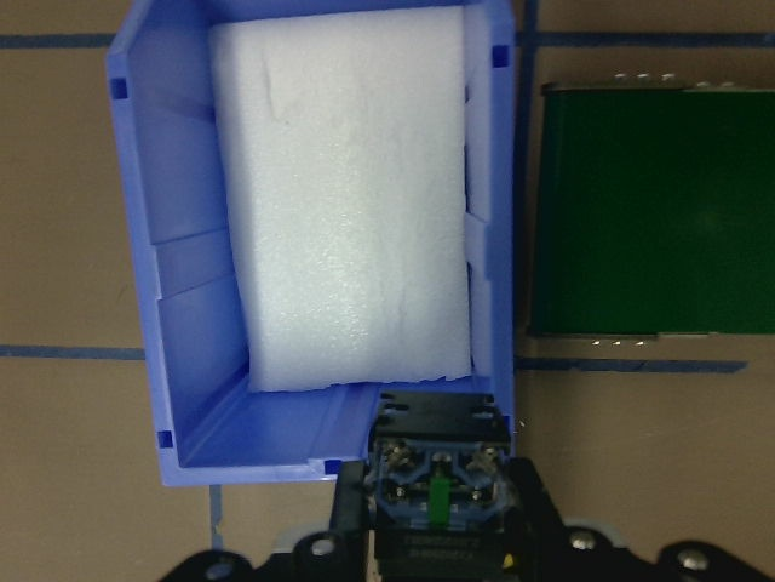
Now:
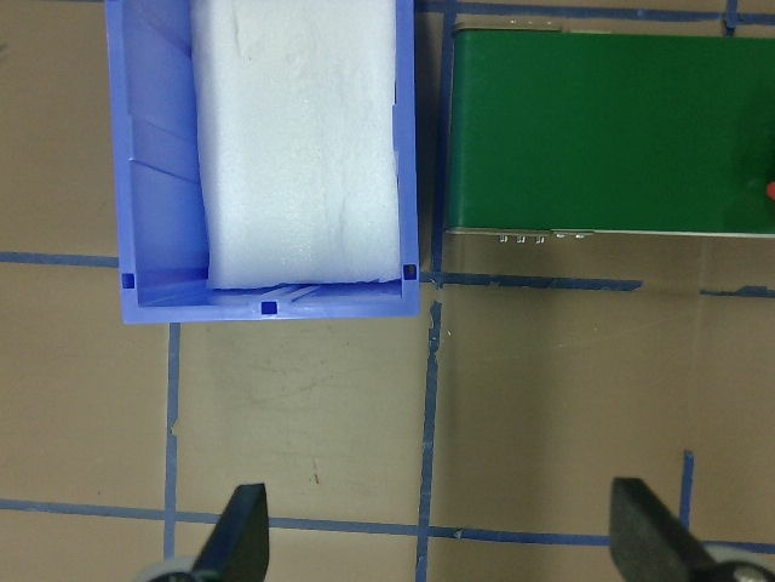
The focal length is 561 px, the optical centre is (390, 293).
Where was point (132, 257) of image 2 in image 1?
[168, 412]
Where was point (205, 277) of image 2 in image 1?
[245, 376]
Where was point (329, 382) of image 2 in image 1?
hidden
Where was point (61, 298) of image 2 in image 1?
[82, 393]
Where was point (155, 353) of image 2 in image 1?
hidden
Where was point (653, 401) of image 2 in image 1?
[752, 492]
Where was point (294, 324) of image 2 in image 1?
hidden
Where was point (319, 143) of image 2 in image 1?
[373, 223]
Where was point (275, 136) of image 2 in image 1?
[320, 216]
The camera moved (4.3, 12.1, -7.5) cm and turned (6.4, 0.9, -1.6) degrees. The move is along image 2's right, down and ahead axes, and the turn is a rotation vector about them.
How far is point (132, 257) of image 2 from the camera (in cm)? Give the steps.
Same point in image 1: (168, 412)
Lens distortion: small
Corrected for the turn = (168, 412) rotated by (-6.4, -0.9, 1.6) degrees = (147, 474)
Disparity in y = 474 - 257 = 217 px
Pixels from centre = 474 - 293 = 181 px
Depth = (focal length · move down - pixels from centre · move ahead) / disparity = (561 · 12.1 - 181 · (-7.5)) / 217 = (6788.1 - (-1357.5)) / 217 = 8145.6 / 217 = 37.5 cm
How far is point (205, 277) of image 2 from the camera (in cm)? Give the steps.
Same point in image 1: (245, 376)
Lens distortion: small
Corrected for the turn = (245, 376) rotated by (-6.4, -0.9, 1.6) degrees = (229, 438)
Disparity in y = 438 - 277 = 161 px
Pixels from centre = 438 - 293 = 145 px
Depth = (focal length · move down - pixels from centre · move ahead) / disparity = (561 · 12.1 - 145 · (-7.5)) / 161 = (6788.1 - (-1087.5)) / 161 = 7875.6 / 161 = 48.9 cm
